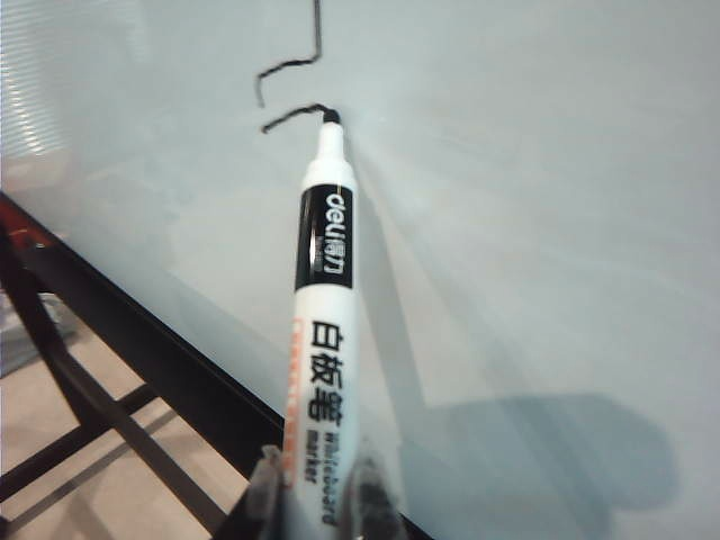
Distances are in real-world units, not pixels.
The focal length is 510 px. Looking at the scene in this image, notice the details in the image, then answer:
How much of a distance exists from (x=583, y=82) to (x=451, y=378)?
105mm

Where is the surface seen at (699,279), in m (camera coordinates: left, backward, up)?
(-0.066, -0.102, -0.002)

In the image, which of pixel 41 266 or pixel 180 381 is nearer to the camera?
pixel 180 381

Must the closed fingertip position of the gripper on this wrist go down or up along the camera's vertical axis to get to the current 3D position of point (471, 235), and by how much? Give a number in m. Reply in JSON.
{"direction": "up", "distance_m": 0.046}

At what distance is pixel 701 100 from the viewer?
3.42 inches

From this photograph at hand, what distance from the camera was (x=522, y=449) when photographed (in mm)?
166

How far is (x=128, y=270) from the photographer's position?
15.27 inches

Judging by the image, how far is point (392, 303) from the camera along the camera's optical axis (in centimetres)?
17.5

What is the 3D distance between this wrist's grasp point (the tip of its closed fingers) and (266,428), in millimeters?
230

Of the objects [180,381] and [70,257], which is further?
[70,257]

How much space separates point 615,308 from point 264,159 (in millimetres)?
129

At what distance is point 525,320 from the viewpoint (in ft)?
0.453

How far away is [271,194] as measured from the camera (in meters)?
0.198

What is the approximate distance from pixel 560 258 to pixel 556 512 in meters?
0.098

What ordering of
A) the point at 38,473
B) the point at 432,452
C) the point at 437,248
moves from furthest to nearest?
the point at 38,473
the point at 432,452
the point at 437,248

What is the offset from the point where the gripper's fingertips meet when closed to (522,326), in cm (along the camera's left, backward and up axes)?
(-5.2, -4.4, 2.1)

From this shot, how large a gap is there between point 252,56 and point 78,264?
1.259 ft

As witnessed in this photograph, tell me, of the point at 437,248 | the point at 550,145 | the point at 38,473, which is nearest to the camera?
the point at 550,145

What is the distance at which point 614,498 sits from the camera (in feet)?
0.489

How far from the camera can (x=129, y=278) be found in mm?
394

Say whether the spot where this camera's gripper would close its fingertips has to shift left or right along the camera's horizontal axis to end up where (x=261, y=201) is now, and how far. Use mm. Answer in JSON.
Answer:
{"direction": "left", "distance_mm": 33}

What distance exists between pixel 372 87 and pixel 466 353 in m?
0.085

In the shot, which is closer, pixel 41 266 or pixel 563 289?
pixel 563 289

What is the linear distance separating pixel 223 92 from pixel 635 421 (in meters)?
0.170

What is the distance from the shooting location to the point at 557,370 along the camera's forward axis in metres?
0.139

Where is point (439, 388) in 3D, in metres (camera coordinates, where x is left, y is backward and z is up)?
(-0.026, -0.181, -0.043)

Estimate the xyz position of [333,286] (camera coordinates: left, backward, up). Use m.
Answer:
(0.007, -0.105, -0.004)
